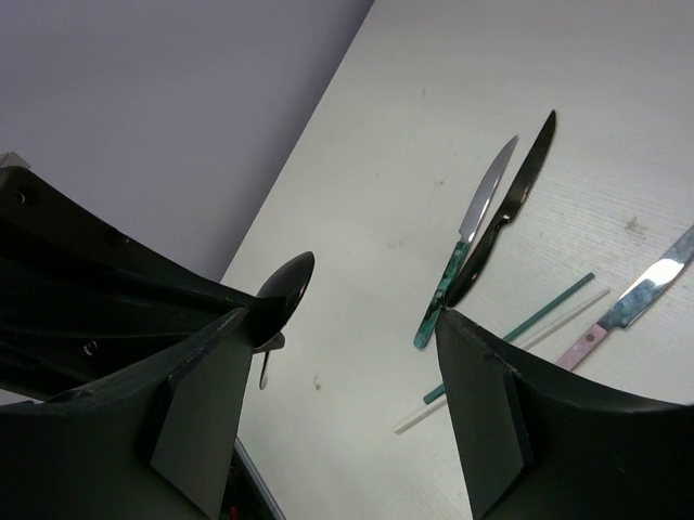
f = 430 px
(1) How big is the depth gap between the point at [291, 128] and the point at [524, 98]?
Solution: 26.6 cm
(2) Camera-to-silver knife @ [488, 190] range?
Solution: 42.7 cm
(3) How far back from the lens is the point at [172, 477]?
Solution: 8.3 cm
